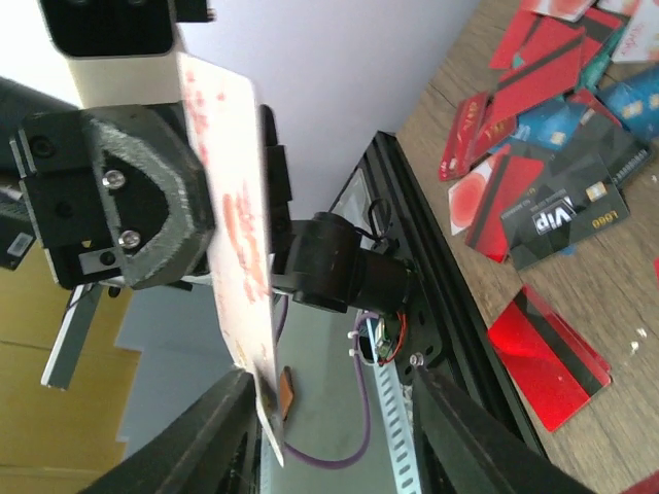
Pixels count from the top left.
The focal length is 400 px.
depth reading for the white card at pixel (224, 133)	2.9 in
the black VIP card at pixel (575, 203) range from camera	10.9 in
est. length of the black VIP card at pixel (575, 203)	3.3 in
